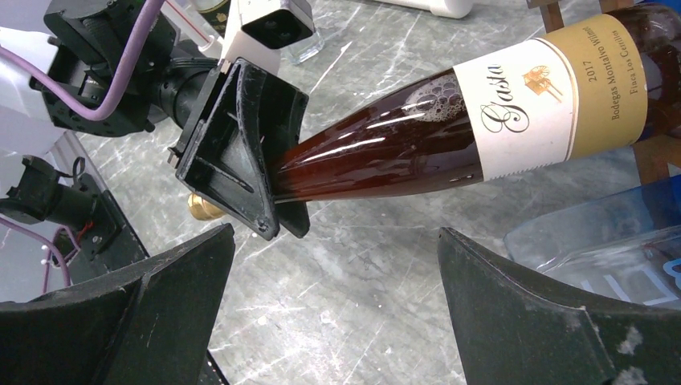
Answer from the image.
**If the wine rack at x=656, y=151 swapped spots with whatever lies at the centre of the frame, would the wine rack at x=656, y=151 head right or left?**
left

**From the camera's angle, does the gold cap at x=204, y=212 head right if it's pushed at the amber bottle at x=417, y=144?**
yes

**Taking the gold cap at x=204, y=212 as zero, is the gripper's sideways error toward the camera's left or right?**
right

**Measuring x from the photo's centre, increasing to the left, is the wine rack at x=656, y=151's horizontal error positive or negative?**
negative

